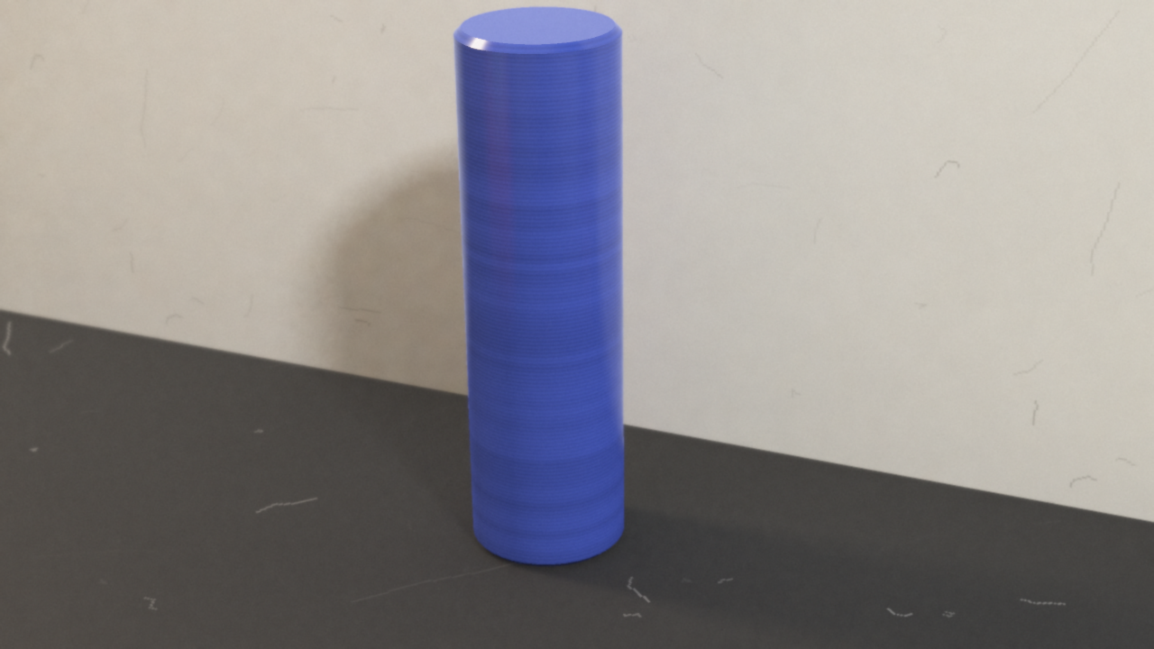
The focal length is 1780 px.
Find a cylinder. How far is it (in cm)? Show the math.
Location: (543, 278)
Opposite edges: (463, 286), (622, 286)
Size in the image = 622 - 463 = 159 px
Physical size ≈ 2.5 cm
Depth = focal length * physical size / size in the image = 1780 * 2.5 / 159 = 28.0 cm
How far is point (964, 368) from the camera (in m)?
0.31
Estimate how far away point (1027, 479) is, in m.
0.31
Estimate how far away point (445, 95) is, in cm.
33.0
